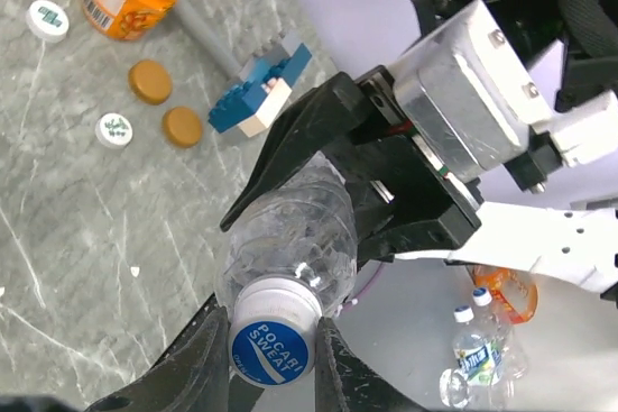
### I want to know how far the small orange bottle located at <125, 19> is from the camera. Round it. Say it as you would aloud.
Fifteen inches.

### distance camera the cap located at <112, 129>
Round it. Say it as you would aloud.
Fifteen inches.

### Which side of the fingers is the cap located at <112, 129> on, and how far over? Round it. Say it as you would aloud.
Left by six inches.

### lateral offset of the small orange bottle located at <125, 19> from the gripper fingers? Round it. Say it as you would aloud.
Left by six inches.

